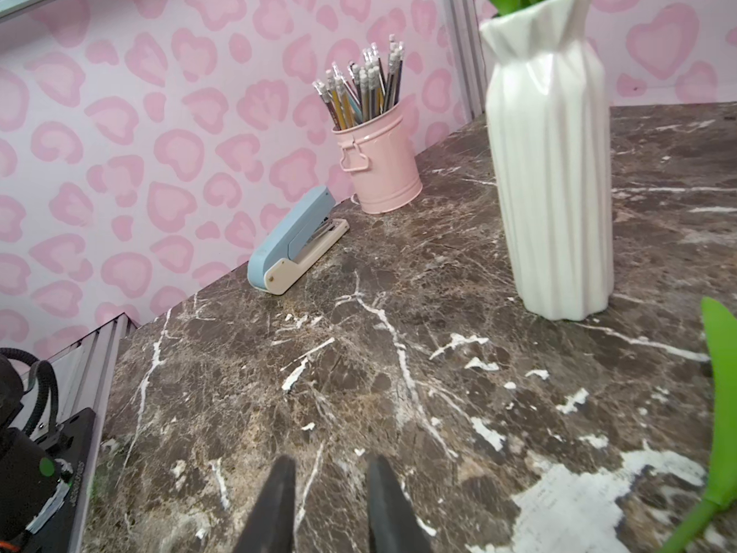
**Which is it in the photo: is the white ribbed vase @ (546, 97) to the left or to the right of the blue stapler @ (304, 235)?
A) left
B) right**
B

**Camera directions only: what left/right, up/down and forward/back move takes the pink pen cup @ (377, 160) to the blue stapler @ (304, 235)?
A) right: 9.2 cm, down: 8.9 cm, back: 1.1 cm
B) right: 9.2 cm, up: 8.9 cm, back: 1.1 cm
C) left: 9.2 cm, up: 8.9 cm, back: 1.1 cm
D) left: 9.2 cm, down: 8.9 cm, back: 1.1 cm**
D

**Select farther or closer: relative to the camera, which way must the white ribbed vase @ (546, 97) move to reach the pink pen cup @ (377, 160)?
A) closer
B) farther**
B

